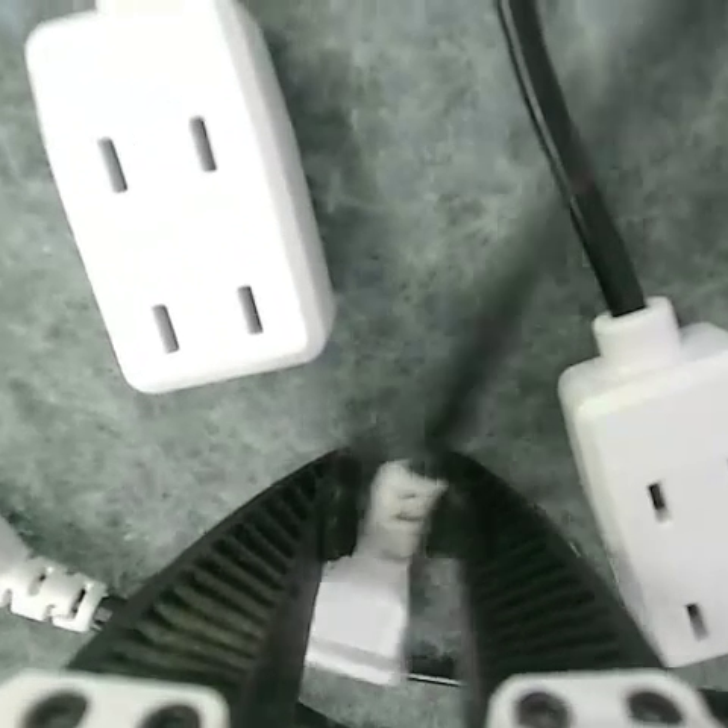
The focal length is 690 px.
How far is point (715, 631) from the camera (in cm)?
10.9
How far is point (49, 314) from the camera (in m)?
0.122
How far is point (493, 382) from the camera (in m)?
0.122
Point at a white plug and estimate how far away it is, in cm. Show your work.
Position in the image: (169, 140)
Endpoints: (68, 215), (298, 158)
Size in pixels = sqrt((298 - 68)^2 + (215 - 158)^2) = 237 px
Real size ≈ 3.3 cm
Distance from the camera = focal length * real size / size in pixels = 690 * 3.3 / 237 = 9.6 cm
